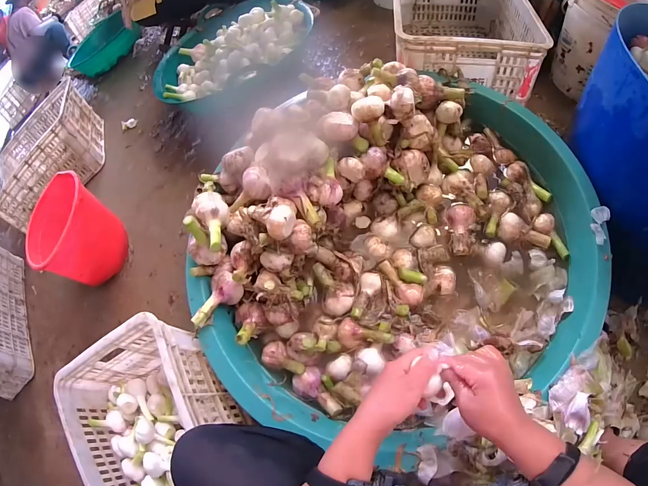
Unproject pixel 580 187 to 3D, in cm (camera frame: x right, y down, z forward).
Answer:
(45.5, -10.0, 49.4)

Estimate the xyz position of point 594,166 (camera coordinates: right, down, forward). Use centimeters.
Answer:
(49.8, -14.3, 49.1)

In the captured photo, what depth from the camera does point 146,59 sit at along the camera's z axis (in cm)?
152.4

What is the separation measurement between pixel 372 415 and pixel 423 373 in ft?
0.248

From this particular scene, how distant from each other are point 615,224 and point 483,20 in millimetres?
922

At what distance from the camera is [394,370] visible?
14.39 inches

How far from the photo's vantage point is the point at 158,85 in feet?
3.083

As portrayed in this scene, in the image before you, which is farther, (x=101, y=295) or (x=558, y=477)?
(x=101, y=295)

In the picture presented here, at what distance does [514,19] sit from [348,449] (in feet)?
3.542

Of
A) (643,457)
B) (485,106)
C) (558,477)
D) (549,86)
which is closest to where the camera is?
(558,477)

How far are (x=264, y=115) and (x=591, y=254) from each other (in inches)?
25.17

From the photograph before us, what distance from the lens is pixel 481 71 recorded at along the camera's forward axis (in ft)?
2.262

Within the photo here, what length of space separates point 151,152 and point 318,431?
1.000 m

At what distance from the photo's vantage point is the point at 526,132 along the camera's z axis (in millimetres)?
582

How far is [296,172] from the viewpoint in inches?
19.79

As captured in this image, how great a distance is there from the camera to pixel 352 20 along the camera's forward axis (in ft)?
3.651

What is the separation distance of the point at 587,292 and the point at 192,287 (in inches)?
26.66

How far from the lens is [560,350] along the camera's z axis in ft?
1.448

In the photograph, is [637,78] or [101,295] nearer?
[637,78]

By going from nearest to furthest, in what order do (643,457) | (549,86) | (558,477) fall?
(558,477) → (643,457) → (549,86)

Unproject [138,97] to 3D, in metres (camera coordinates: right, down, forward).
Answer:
(-0.824, -0.587, 1.229)

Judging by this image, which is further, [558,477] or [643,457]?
[643,457]

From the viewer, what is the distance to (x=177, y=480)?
29.7cm
